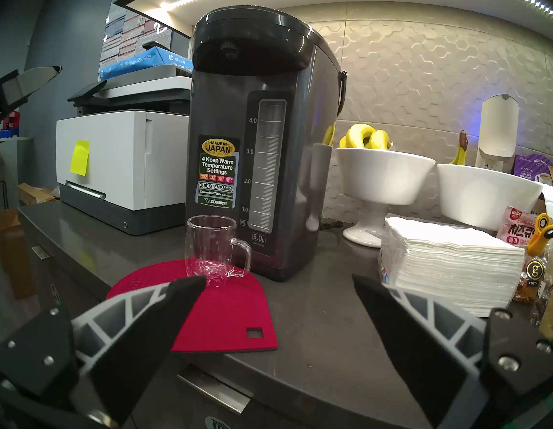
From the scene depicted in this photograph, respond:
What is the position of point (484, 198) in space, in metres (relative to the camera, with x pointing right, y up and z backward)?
(0.332, 0.027, -0.330)

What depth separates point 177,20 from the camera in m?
0.738

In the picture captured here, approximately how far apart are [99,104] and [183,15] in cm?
50.5

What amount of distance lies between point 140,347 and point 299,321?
7.30 inches

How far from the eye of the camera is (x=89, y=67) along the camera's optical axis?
1286 millimetres

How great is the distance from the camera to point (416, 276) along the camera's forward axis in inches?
9.97

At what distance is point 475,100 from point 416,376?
2.256 feet

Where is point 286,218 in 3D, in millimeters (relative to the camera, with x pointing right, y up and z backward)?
(12, -5, -271)

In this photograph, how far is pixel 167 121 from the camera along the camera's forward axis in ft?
1.251

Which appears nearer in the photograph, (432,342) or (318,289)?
(432,342)

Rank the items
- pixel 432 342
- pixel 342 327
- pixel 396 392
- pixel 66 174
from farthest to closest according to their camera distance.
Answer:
pixel 66 174 > pixel 342 327 > pixel 396 392 > pixel 432 342

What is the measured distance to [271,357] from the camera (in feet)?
0.598

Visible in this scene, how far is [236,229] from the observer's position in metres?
0.296

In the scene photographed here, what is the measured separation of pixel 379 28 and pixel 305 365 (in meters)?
0.764

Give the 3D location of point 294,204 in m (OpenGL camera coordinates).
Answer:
(0.021, 0.011, -0.269)

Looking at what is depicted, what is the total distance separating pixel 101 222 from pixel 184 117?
271mm

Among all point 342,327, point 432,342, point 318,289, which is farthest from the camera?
point 318,289

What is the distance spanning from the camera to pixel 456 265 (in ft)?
0.795

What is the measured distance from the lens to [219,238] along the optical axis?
0.251 meters

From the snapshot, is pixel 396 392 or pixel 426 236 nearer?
pixel 396 392

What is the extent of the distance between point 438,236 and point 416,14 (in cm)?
62.5

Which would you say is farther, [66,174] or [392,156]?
[66,174]

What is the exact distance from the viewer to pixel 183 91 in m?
0.451
